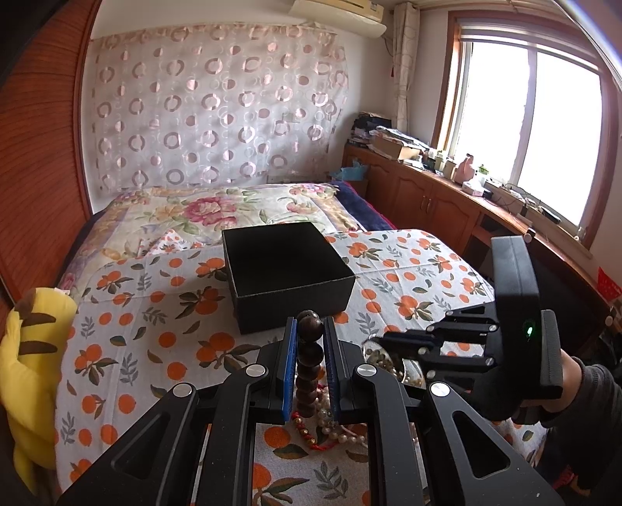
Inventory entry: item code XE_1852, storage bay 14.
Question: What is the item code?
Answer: The item code is XE_1852.

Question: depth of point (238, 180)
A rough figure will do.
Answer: 79in

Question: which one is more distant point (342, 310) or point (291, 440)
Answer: Point (342, 310)

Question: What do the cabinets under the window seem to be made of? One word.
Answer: Wood

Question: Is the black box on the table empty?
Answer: Yes, the black box looks empty.

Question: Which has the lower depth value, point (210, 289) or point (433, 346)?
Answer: Point (433, 346)

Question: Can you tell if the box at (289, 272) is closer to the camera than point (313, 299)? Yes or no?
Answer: No

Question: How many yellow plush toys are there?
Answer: There is one yellow plush toy.

